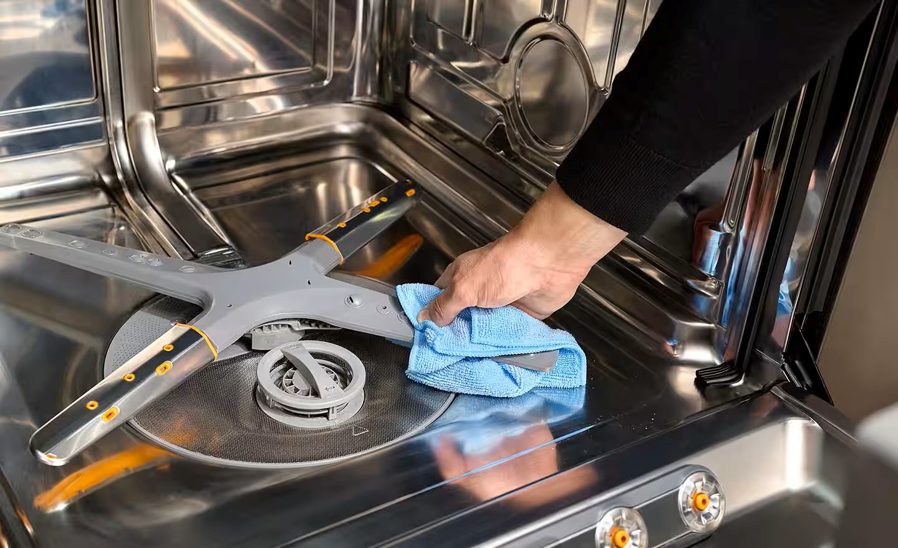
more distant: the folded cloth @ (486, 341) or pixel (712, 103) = the folded cloth @ (486, 341)
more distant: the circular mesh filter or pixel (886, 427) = the circular mesh filter
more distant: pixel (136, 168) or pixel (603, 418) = pixel (136, 168)
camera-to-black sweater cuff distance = 38.2in
